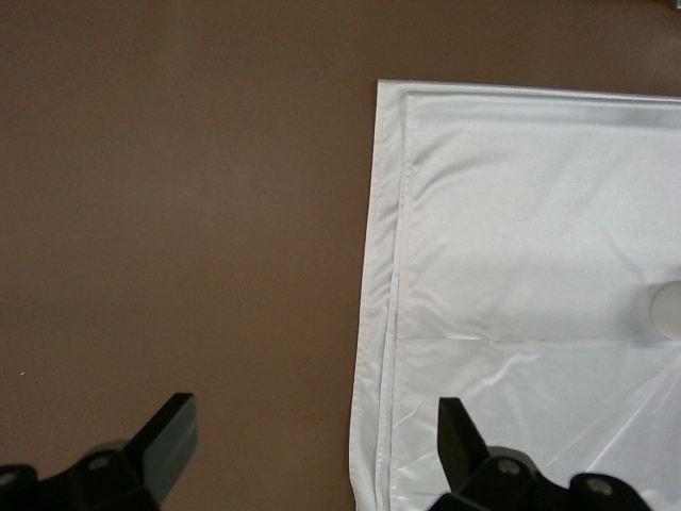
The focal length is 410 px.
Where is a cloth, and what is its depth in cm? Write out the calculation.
Pixel: (524, 226)
Edge pixels: (362, 295), (652, 295)
Apparent size = 652 − 362 = 290 px
Physical size ≈ 42.8 cm
Distance from the camera = focal length × physical size / apparent size = 410 × 42.8 / 290 = 60.5 cm
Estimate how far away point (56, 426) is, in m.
0.637
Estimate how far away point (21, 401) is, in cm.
63.4
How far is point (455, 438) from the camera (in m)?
0.124
